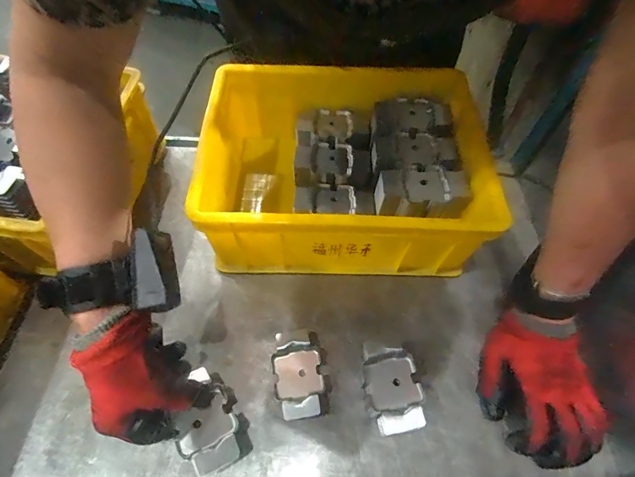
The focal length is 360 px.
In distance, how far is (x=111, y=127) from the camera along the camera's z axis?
311 mm

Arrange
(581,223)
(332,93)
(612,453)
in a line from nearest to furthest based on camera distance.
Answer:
1. (581,223)
2. (612,453)
3. (332,93)

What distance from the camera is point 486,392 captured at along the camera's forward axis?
39.0 centimetres

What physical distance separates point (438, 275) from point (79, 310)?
39.2 centimetres

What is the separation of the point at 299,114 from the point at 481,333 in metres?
0.383

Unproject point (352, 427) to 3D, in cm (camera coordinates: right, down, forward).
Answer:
(3.7, 19.7, 37.6)

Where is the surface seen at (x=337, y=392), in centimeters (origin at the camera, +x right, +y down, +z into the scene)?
(2.1, 16.9, 39.7)

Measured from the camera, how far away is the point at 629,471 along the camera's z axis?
13.84 inches

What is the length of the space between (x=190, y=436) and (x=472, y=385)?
0.299 m

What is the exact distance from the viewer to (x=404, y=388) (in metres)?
0.367

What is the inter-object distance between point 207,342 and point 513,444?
0.341 m

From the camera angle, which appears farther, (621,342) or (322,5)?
(322,5)

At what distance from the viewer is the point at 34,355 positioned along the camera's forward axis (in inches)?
16.22

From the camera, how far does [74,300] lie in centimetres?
28.4

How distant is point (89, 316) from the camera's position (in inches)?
11.13

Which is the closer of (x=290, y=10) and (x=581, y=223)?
(x=581, y=223)

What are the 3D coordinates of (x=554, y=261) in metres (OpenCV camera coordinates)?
(0.230, 0.023, 0.351)

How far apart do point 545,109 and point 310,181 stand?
1.098 ft

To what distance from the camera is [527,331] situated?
1.293 ft

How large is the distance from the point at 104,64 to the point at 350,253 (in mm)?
300

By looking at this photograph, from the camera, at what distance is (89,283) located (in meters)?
0.288

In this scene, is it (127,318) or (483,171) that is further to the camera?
(483,171)

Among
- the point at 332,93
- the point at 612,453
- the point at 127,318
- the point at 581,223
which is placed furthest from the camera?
the point at 332,93
